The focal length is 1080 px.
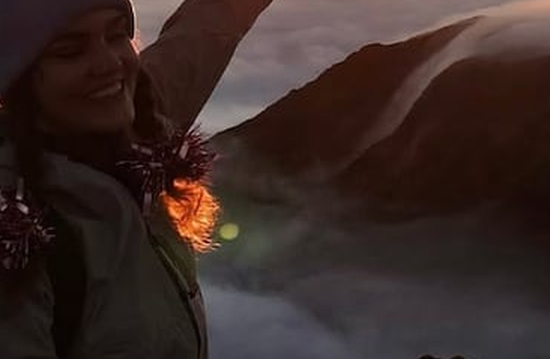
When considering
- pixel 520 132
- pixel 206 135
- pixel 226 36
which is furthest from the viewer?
pixel 520 132

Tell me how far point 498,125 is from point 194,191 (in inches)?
2762

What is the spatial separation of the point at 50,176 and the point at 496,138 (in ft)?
230

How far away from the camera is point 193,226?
13.4ft

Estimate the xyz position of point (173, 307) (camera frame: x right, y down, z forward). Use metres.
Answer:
(-0.34, 0.42, 3.62)

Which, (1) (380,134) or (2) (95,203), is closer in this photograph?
(2) (95,203)

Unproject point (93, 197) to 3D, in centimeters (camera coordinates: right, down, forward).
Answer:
(-57, 6, 338)

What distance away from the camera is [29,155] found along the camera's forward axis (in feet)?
10.9

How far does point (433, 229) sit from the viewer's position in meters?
78.4

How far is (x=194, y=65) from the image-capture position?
487 centimetres

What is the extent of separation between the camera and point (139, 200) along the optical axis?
3589mm

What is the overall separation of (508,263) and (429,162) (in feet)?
29.0

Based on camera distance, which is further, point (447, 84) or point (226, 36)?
point (447, 84)

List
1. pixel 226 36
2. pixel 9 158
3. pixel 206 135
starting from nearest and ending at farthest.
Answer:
pixel 9 158
pixel 206 135
pixel 226 36

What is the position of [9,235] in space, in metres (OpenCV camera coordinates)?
(-0.74, 0.15, 3.02)

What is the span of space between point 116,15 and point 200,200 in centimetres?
81

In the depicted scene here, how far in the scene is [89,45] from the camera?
3.53m

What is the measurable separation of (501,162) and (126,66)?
6868 cm

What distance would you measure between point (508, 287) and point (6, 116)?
7444cm

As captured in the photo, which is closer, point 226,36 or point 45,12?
point 45,12

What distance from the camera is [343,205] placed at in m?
79.5

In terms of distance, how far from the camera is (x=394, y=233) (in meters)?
80.1

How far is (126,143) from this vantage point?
12.2ft
